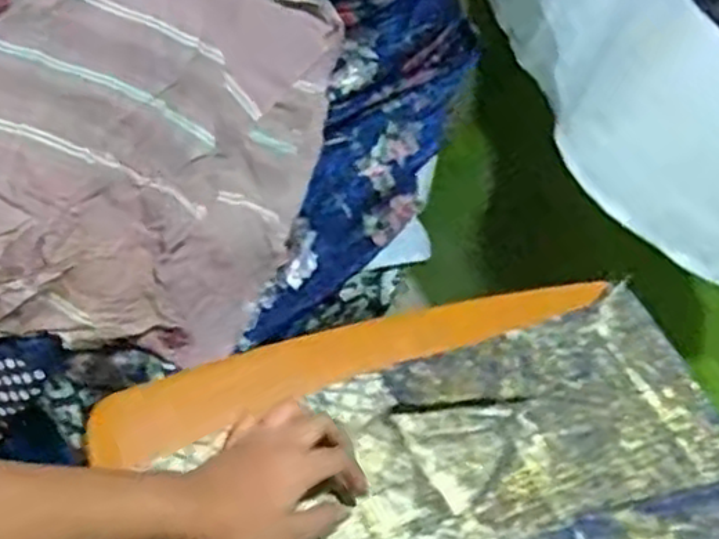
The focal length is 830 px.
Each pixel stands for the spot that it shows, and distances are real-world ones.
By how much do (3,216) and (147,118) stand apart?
164 mm

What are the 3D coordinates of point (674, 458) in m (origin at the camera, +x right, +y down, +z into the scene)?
(0.222, 0.136, 0.712)

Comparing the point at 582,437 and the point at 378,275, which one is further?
the point at 378,275

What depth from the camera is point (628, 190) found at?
97.7cm

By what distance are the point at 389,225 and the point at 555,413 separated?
0.964ft

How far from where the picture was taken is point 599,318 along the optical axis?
747mm

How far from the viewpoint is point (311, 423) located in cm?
58.8

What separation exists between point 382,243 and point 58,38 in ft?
1.311

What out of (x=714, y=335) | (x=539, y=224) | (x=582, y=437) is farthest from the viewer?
(x=539, y=224)

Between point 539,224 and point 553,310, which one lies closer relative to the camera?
point 553,310

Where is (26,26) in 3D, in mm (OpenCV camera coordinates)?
(-321, -237, 744)

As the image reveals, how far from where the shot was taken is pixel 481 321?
726 millimetres

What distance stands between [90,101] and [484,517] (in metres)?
0.481

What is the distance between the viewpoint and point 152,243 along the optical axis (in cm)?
73.3

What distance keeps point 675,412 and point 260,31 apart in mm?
485

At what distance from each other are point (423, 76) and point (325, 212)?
19.8cm

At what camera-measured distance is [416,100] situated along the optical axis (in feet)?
3.064

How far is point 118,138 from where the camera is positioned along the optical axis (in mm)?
747

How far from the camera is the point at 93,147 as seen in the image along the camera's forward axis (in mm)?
743

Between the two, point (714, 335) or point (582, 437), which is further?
point (714, 335)

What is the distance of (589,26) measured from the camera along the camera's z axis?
36.14 inches

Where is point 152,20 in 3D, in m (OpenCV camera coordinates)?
(-0.199, -0.243, 0.770)

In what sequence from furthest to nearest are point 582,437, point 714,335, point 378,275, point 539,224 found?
1. point 539,224
2. point 714,335
3. point 378,275
4. point 582,437
